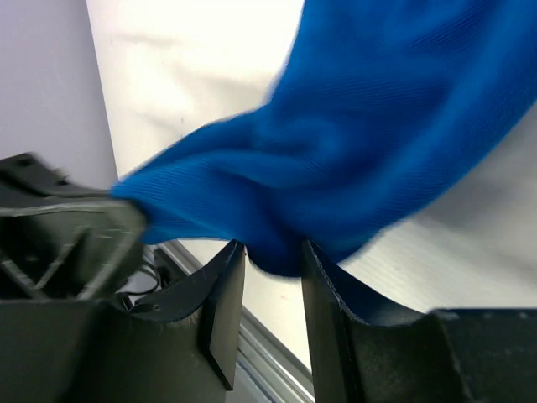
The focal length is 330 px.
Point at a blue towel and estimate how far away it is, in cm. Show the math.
Location: (396, 92)
Opposite edges: (287, 66), (423, 206)
Size in the image = √((423 − 287)² + (206 − 66)²) = 195 px
True size ≈ 8.2 cm
Depth = focal length × true size / size in the image = 330 × 8.2 / 195 = 13.9 cm
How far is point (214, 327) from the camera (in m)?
0.079
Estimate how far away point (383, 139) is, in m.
0.137
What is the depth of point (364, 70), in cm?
13.9
